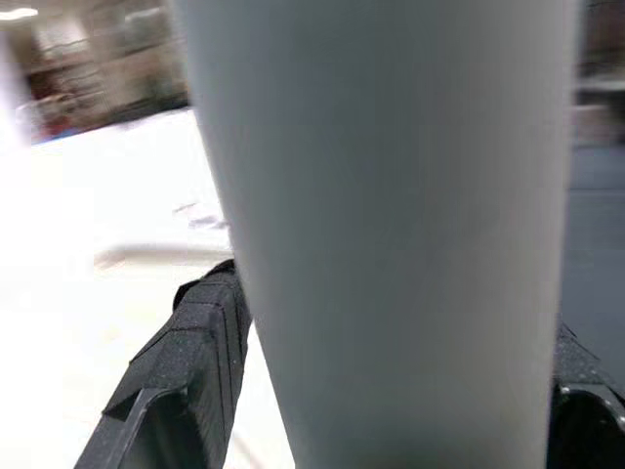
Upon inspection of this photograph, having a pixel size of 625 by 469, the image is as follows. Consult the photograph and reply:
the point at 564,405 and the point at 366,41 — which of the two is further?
the point at 564,405

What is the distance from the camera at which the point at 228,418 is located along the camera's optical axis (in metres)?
0.071

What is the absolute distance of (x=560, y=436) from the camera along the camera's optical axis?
2.37 inches

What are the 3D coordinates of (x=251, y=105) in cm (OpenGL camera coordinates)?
(-0.7, 1.4, -4.5)

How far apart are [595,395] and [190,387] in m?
0.060

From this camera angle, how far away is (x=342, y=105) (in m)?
0.041

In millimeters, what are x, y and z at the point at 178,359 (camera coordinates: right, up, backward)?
(-22, -21, -63)

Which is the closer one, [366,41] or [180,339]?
[366,41]

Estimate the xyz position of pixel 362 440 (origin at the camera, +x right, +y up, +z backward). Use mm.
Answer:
(7, -31, -58)

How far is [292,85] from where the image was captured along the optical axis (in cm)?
4.1

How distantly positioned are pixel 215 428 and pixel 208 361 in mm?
12

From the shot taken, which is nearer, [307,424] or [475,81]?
[475,81]

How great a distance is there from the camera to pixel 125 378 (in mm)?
62

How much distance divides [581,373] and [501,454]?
1.8cm

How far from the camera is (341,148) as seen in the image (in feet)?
0.139

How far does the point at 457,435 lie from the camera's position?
0.182 ft

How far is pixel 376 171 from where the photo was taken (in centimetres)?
4.3

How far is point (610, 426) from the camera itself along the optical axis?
0.055 meters

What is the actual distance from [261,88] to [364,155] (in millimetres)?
14

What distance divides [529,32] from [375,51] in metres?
0.017
